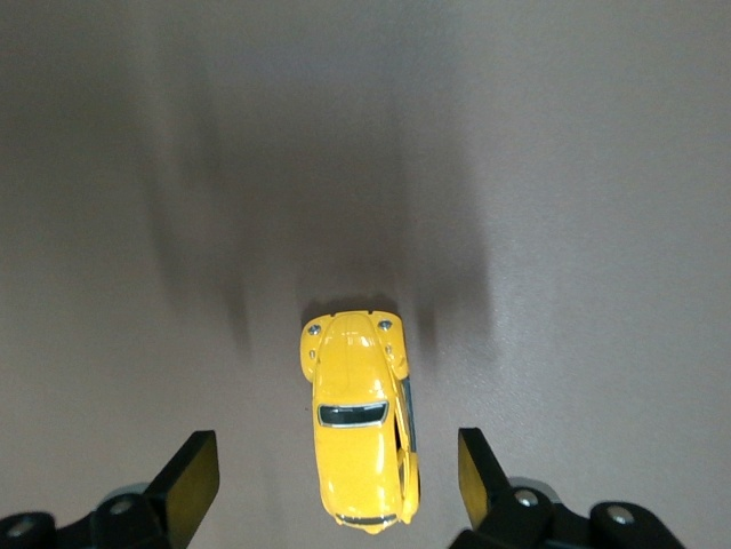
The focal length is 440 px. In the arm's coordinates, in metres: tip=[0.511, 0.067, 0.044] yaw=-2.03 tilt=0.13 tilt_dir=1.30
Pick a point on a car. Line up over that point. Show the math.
Car: at (359, 416)
Where the gripper would land: (339, 437)
Gap right in the image ≈ 0.008 m
Gap up in the image ≈ 0.009 m
Image right, in the arm's axes = (cos(yaw), sin(yaw)) = (cos(-2.03), sin(-2.03)) = (-0.443, -0.896)
Image up, in the arm's axes = (-sin(yaw), cos(yaw)) = (0.896, -0.443)
Move = gap right × image right + gap up × image up = 0.008 × (-0.443, -0.896) + 0.009 × (0.896, -0.443) = (0.005, -0.011) m
Target = tip + move = (0.511, 0.067) + (0.005, -0.011) = (0.516, 0.056) m
Distance to move = √(0.005² + (-0.011)²) = 0.012 m
Lined up to begin with (within 0.02 m)? 0.012 < 0.02, so yes
